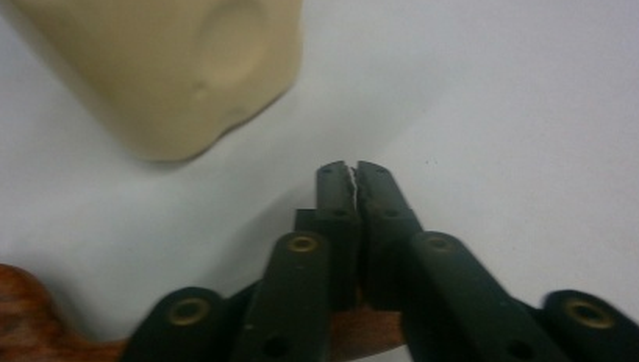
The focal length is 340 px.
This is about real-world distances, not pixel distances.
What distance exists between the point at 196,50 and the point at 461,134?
112 mm

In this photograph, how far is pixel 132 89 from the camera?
0.088 meters

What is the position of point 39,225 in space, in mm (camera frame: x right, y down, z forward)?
(-100, 16, 120)

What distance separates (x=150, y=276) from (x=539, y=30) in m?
0.219

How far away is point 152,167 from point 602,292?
0.569ft

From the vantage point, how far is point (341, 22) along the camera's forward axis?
6.85 inches

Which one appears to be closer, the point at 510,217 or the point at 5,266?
the point at 5,266

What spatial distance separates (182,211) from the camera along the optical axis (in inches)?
4.93

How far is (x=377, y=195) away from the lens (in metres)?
0.084

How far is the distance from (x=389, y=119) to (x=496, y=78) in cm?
6.1

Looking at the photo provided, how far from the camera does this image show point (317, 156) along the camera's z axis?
0.139 m

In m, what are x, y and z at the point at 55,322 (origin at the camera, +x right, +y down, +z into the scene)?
(-0.075, 0.040, 0.095)

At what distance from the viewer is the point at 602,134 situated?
0.152m

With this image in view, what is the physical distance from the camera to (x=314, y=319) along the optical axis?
51 mm

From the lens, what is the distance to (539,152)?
0.479 ft

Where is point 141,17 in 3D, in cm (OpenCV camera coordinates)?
(-4.0, -3.6, 7.5)

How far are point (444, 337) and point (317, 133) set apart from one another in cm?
10.2

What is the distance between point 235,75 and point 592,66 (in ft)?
0.586

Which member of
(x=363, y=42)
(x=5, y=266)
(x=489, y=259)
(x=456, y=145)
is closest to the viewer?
(x=5, y=266)

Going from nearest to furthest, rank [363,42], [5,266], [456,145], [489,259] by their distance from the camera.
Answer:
[5,266] → [489,259] → [456,145] → [363,42]

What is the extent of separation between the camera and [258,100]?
133 millimetres

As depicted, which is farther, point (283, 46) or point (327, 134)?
point (327, 134)
